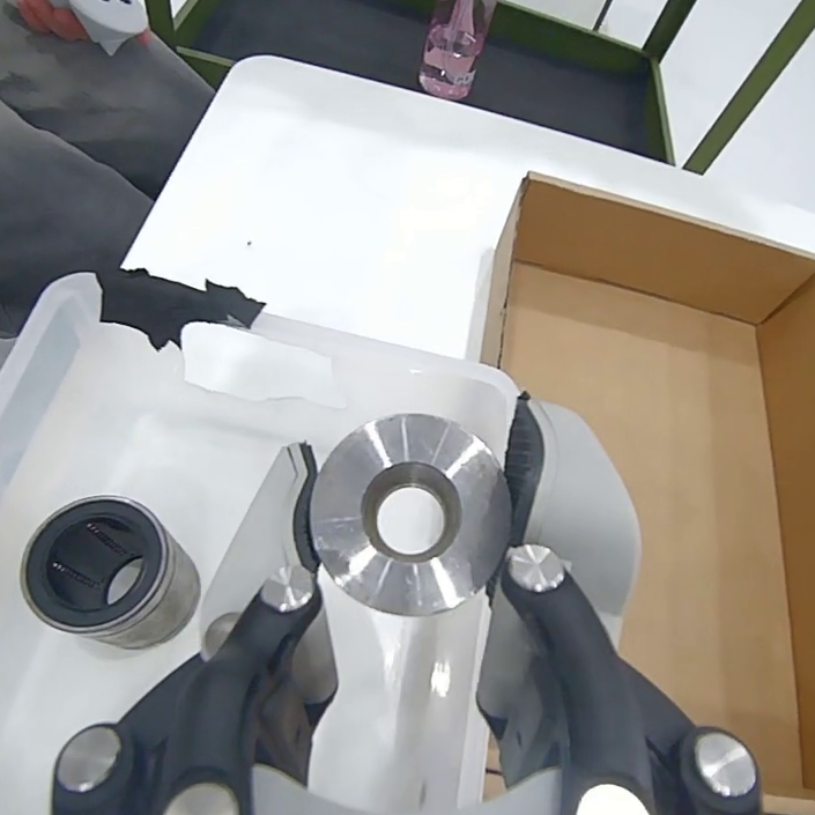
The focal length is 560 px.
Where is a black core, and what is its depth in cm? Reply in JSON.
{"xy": [110, 577], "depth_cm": 23.9}
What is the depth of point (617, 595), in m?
0.100
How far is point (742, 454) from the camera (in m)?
0.359
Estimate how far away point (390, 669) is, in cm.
27.3
